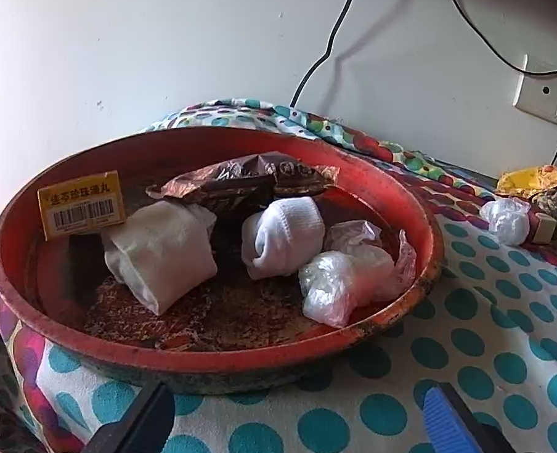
depth offset the surface at (479,113) relative to the surface at (358,164): 124 mm
the surface at (533,415) vs the surface at (545,181) closest: The surface at (533,415)
the surface at (323,279) range from camera: 206 mm
true distance the surface at (545,181) to the surface at (193,329): 446 mm
depth at the surface at (193,329): 199 mm
the surface at (76,58) depth from viewpoint: 668 mm
est. distance the surface at (76,58) to the surface at (533,415): 901 mm
